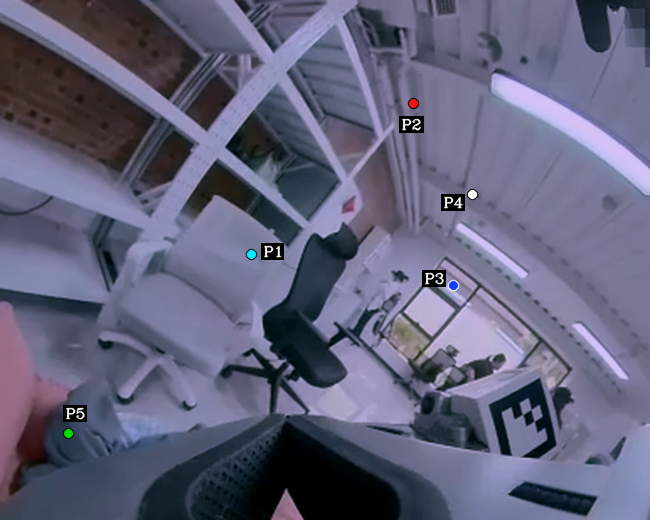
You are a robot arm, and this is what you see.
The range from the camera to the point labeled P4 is 11 feet.
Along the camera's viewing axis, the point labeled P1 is 4 feet out.
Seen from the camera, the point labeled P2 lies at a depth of 9 feet.
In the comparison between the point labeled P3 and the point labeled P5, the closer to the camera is the point labeled P5.
